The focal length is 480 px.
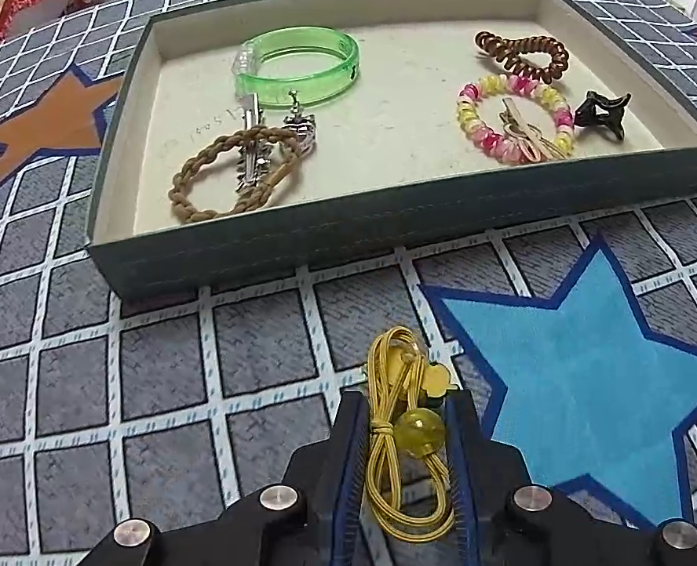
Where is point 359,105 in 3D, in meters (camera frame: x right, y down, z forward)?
(0.004, -0.092, 0.241)

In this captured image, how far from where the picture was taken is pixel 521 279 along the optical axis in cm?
17.8

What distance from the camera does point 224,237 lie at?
16.1cm

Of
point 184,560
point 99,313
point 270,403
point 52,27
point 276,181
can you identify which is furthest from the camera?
point 52,27

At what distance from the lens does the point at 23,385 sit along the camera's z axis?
15.8 centimetres

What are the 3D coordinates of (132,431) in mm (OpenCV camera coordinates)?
(-75, 50, 148)

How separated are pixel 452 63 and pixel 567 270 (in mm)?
159

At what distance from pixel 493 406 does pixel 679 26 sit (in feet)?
1.484

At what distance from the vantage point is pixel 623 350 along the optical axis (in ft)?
0.516

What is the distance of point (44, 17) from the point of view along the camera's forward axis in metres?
1.316

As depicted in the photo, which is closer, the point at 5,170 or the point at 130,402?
the point at 130,402

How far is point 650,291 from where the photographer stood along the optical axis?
171mm

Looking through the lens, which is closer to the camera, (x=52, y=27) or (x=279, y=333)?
(x=279, y=333)

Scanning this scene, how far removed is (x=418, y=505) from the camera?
0.132m

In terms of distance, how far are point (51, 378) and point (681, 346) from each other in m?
0.245

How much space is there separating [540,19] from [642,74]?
0.117m

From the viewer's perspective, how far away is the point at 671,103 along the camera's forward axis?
0.212m

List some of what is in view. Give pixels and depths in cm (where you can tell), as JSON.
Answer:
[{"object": "yellow hair tie", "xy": [406, 451]}, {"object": "rug", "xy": [9, 412], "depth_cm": 15.2}]
